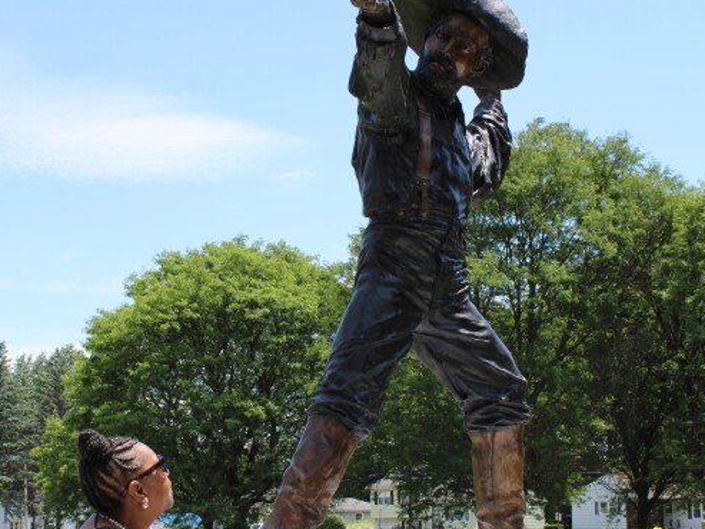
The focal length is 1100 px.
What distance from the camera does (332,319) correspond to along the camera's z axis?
3468 cm

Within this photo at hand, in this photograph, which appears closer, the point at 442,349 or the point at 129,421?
the point at 442,349

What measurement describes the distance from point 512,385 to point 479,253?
2657 centimetres

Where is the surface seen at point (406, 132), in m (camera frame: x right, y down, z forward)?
(0.25, -0.61, 5.11)

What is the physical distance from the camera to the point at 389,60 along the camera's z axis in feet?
15.3

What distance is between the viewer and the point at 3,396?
2605 inches

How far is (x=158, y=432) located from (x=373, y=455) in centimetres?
650

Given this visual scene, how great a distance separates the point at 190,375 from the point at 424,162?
29.8 metres

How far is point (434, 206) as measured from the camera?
5169 mm

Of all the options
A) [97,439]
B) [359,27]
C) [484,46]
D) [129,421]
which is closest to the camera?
[97,439]

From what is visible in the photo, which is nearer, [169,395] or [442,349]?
[442,349]

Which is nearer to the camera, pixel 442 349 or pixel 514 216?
pixel 442 349

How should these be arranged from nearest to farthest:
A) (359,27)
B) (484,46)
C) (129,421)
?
(359,27) → (484,46) → (129,421)

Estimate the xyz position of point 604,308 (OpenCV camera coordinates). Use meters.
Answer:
(7.27, 1.27, 32.25)

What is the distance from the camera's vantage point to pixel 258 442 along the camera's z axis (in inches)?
1336

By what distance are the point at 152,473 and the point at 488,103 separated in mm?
3225

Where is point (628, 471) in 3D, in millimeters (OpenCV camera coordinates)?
(8587, 6443, 34526)

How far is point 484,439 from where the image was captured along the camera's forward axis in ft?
17.6

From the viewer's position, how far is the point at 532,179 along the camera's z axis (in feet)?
104

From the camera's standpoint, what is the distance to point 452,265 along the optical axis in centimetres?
527

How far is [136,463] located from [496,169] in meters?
2.99

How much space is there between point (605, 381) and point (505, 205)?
6053 mm

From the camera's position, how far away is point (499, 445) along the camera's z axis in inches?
210
